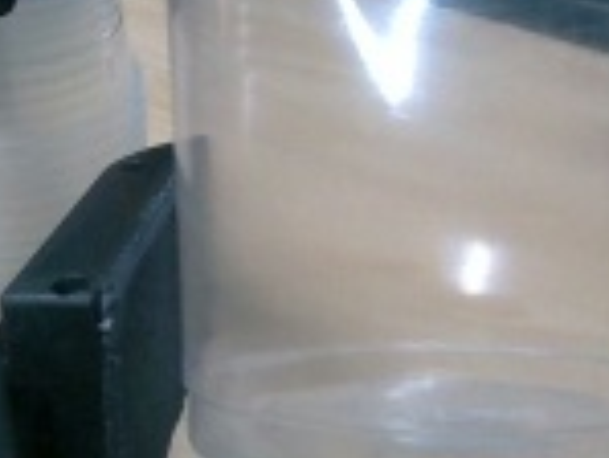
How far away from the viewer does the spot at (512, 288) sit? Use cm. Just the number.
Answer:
7.7
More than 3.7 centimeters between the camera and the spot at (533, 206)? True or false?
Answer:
True.
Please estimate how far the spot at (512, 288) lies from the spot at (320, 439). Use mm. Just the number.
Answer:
22
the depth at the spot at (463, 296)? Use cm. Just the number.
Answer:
7.7
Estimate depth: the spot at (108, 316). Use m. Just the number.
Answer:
0.074
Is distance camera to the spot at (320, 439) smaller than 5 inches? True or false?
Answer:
True.
